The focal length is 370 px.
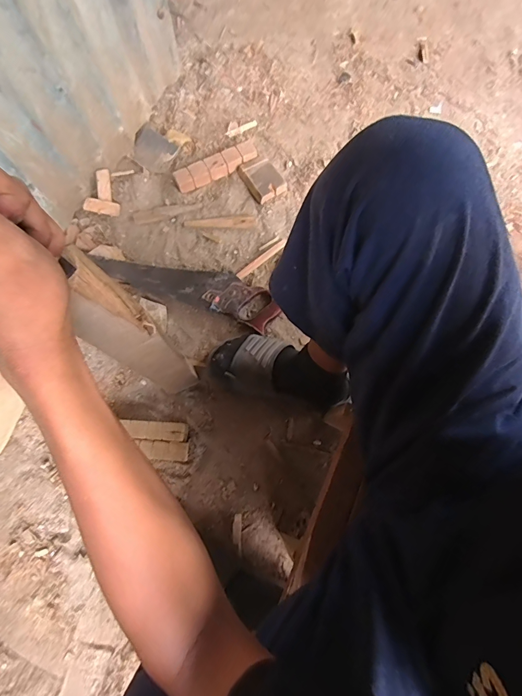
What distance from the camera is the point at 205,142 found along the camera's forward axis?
0.83m

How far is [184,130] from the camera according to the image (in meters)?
0.82

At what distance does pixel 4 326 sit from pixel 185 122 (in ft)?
2.74

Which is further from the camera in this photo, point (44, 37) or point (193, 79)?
point (193, 79)

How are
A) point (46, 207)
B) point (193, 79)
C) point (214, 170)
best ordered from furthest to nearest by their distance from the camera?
point (193, 79) → point (214, 170) → point (46, 207)

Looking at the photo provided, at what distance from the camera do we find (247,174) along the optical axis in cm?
79.5

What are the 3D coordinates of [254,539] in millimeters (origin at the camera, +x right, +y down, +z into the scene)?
(-10, 313, 599)

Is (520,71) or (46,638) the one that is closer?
(46,638)

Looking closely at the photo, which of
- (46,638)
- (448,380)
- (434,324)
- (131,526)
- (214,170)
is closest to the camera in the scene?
(131,526)

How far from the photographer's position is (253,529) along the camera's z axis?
60.1 centimetres

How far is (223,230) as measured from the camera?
79.5 cm

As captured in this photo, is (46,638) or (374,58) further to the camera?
(374,58)

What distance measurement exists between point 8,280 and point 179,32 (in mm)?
1093

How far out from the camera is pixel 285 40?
992mm

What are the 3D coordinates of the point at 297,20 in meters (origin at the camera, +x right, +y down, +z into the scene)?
(0.106, -0.949, 1.061)

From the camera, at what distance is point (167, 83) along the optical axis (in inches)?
33.12

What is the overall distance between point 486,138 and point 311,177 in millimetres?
419

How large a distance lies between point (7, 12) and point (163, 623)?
2.488ft

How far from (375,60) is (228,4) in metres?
0.43

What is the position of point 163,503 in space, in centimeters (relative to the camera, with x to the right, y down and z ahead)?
(-6.6, 10.6, 25.0)

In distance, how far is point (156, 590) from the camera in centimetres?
23.5

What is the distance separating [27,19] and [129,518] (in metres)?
0.71

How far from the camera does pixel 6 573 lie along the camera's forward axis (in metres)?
0.57
